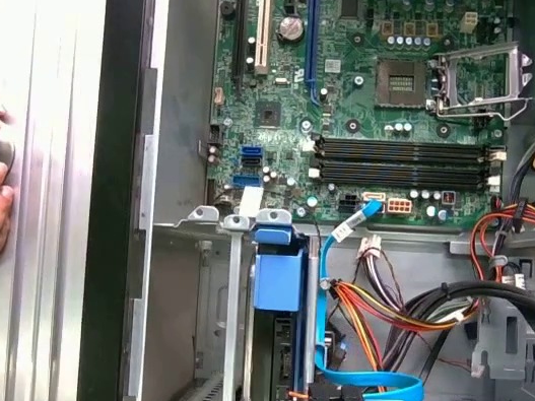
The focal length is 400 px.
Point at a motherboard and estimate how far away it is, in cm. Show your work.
Location: (330, 85)
Edge pixels: (212, 103), (499, 114)
Span in the image = √((499 - 212)² + (114 - 103)²) = 287 px
Physical span ≈ 23.2 cm
Depth = focal length × physical span / span in the image = 400 × 23.2 / 287 = 32.3 cm
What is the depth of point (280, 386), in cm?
19.2
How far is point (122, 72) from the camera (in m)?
0.181
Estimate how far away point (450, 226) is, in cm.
32.8
